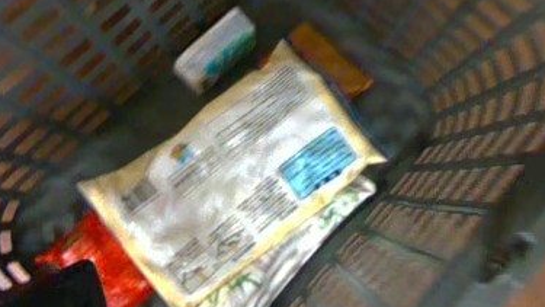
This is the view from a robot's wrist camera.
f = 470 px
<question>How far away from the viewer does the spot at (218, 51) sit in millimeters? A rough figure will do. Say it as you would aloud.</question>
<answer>Four hundred nine millimetres.</answer>
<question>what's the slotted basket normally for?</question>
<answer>holding or carrying items</answer>
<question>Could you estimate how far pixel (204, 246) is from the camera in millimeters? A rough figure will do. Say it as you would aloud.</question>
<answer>Three hundred eighty-three millimetres.</answer>
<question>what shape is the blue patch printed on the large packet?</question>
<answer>It's roughly a rectangle.</answer>
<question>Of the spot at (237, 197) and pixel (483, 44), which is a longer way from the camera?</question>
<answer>The spot at (237, 197).</answer>
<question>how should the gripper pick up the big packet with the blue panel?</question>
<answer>Pinch it gently by an edge or fold, since it looks like a soft, flexible pack that could slip or tear.</answer>
